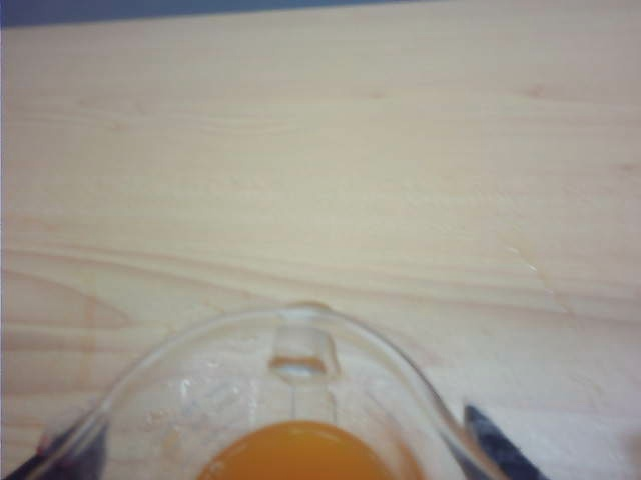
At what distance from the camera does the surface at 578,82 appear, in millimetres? 267 millimetres
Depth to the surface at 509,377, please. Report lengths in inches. 5.3 inches
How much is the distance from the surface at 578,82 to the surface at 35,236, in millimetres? 301 millimetres
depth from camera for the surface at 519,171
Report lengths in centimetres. 20.9 centimetres
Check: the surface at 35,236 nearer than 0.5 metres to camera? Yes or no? yes
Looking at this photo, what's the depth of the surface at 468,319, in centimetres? 15.2 centimetres
